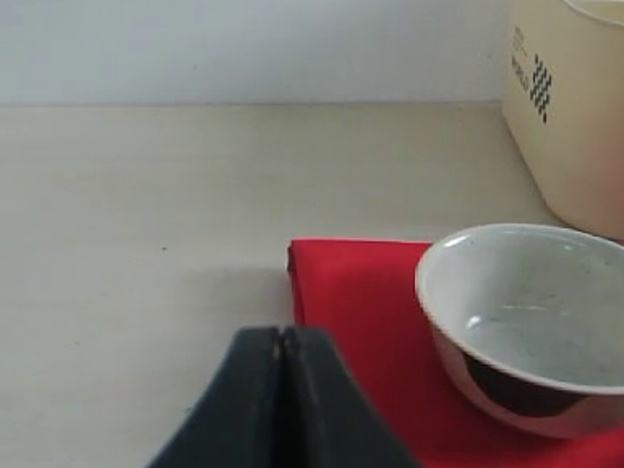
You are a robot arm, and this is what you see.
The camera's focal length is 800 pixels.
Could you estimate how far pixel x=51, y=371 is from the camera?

About 39.7 centimeters

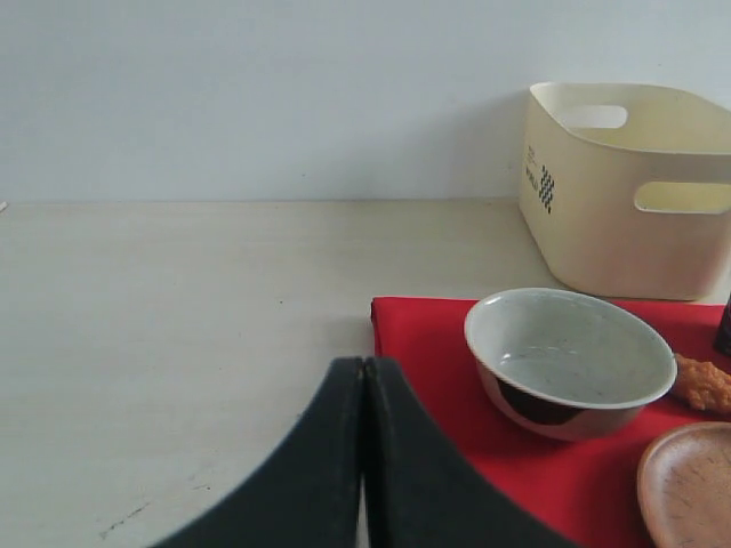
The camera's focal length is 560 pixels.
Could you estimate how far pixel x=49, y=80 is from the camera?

About 58.7 centimeters

